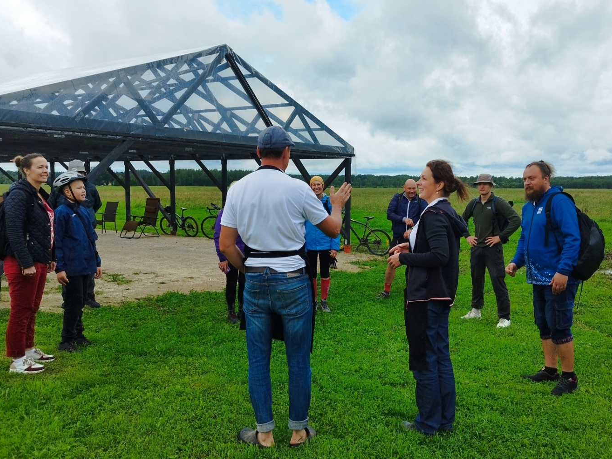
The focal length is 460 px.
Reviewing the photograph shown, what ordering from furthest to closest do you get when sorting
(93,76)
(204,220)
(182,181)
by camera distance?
(182,181), (204,220), (93,76)

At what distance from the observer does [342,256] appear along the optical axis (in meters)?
11.2

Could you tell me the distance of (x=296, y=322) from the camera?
2621 millimetres

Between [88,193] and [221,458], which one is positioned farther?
[88,193]

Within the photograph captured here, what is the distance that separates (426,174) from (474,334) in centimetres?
290

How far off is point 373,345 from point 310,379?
228 centimetres

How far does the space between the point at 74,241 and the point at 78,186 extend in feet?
1.72

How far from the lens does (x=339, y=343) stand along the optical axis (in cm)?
491

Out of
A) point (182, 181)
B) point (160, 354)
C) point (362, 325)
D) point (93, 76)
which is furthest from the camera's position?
point (182, 181)

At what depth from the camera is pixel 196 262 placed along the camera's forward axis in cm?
990

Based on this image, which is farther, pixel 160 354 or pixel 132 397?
pixel 160 354

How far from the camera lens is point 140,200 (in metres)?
33.6

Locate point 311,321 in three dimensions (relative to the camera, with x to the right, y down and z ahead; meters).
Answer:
(0.03, 0.55, 2.75)

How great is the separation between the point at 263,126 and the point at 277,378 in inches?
299

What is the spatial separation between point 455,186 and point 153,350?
3.27m

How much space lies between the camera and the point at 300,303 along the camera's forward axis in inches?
103

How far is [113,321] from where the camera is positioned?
18.3ft

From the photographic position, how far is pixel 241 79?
32.4ft

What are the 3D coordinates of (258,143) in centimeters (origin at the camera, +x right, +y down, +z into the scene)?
(-26, -47, 253)

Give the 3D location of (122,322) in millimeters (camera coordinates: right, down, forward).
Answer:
(-2214, 1118, 5526)

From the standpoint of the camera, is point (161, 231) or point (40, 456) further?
point (161, 231)

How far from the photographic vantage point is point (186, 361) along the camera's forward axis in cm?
427

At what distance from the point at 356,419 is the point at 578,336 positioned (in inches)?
131
